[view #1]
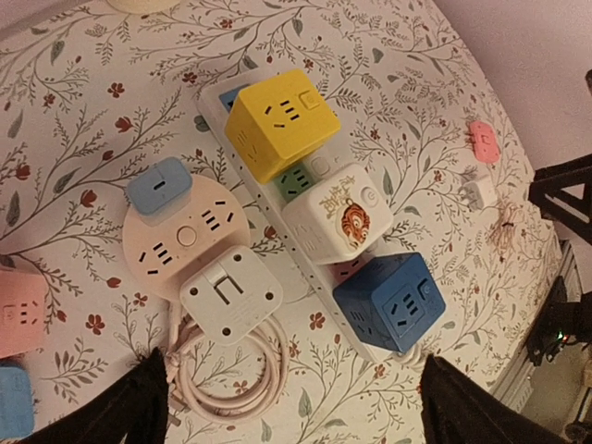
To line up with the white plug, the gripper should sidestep left.
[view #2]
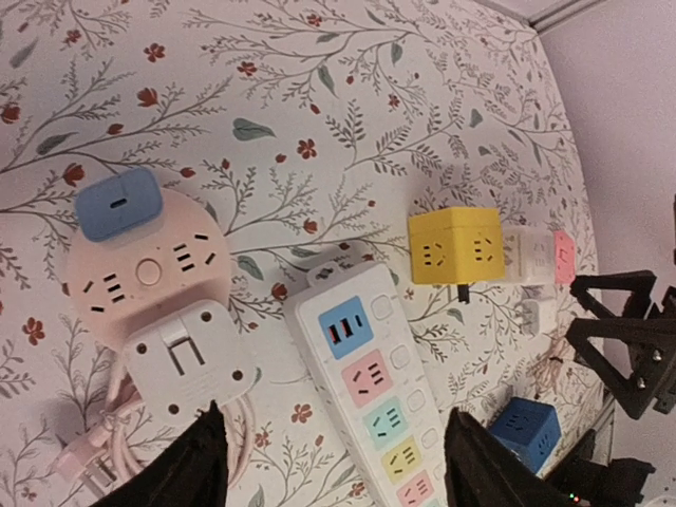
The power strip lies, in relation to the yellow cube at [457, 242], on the left side of it in the image.
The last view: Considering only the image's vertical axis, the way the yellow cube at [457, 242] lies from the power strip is up.
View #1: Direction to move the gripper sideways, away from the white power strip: left.
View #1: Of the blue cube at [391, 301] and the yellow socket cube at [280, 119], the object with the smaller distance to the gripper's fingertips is the blue cube.
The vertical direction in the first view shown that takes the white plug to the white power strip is up.
